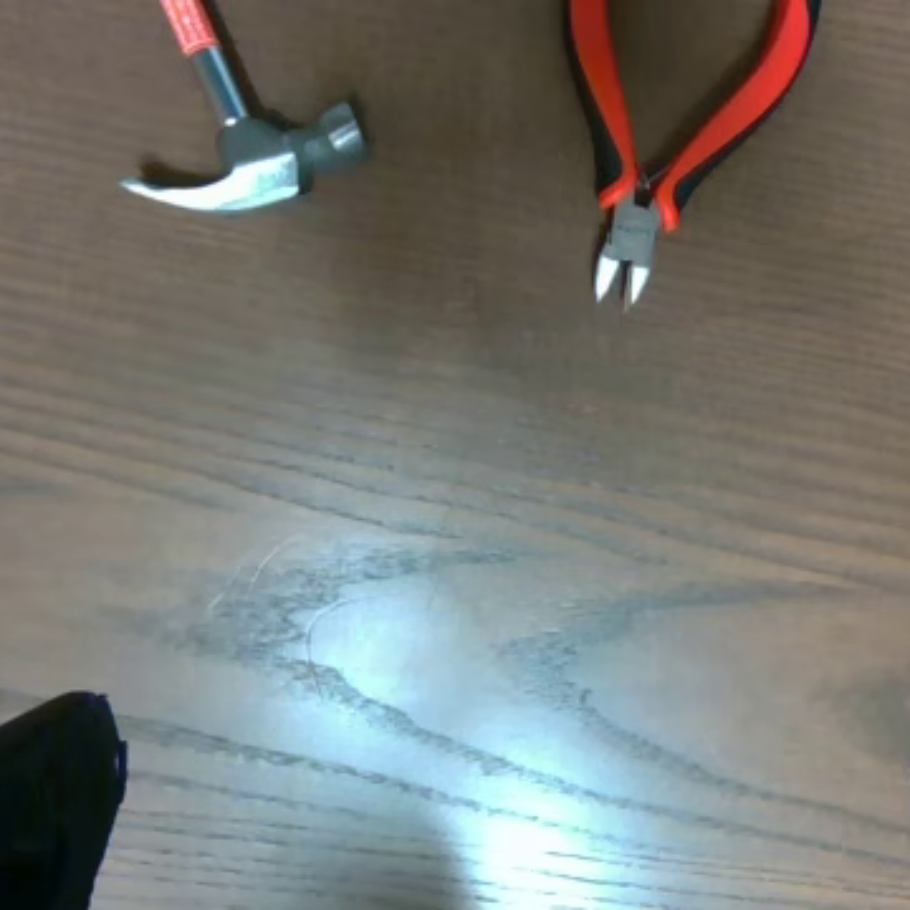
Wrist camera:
**Question:** Moving the small hammer near (274, 155) which way, left or right, would make it more off-centre in the picture?
**Answer:** Left

**Question:** Counting the pliers near (645, 198) and the small hammer near (274, 155), how many lie further left in the image than the small hammer near (274, 155): none or one?
**Answer:** None

